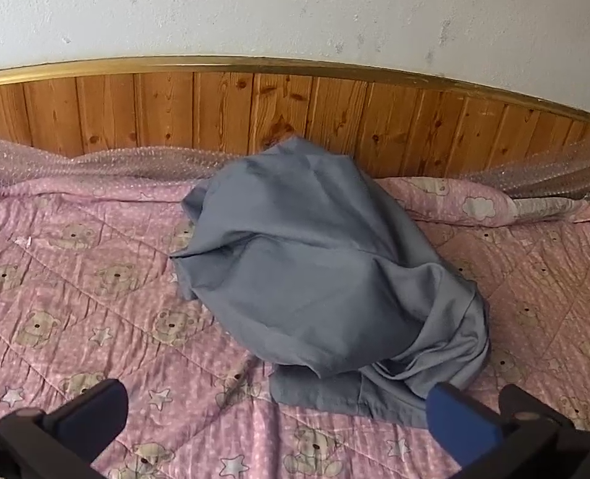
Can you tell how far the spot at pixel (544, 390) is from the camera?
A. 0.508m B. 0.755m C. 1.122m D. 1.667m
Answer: A.
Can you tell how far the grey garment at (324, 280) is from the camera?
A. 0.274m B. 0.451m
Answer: B.
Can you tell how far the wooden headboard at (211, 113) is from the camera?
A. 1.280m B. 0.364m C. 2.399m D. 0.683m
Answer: D.
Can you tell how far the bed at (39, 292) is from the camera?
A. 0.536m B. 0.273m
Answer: A.
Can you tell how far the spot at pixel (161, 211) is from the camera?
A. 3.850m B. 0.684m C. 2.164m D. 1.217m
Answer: B.
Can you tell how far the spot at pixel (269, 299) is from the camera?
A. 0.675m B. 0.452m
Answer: B.
